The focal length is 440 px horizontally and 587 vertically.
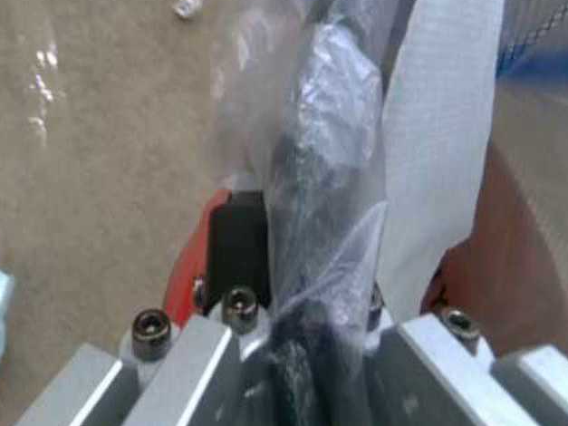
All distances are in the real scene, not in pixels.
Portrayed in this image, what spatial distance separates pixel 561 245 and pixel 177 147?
1.228 feet

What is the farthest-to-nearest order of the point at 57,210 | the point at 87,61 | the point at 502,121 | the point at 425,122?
the point at 87,61 → the point at 57,210 → the point at 502,121 → the point at 425,122

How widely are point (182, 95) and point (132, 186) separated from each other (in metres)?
0.106

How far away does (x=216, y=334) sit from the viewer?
8.2 cm

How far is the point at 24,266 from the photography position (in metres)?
0.405

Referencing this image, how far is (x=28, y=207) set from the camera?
421 millimetres

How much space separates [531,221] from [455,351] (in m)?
0.167

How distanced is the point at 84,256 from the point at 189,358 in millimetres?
394

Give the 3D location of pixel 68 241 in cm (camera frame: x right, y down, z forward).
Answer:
(-21.7, 2.2, 42.4)

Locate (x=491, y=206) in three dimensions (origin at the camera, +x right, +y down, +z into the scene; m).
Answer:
(0.102, -0.003, 0.232)

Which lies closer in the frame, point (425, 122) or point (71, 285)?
point (425, 122)

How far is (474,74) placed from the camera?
0.123m

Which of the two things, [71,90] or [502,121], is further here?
[71,90]

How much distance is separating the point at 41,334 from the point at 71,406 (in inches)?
15.06

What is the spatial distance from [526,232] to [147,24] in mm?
448

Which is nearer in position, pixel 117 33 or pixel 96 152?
pixel 96 152

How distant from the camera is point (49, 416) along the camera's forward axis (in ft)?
0.220

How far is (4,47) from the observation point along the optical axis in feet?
1.503

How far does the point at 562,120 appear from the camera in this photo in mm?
202

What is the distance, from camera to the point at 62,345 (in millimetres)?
397

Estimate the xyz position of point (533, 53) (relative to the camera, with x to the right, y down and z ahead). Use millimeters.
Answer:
(102, -49, 193)

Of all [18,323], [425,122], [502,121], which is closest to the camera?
[425,122]

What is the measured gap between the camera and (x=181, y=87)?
51.5cm
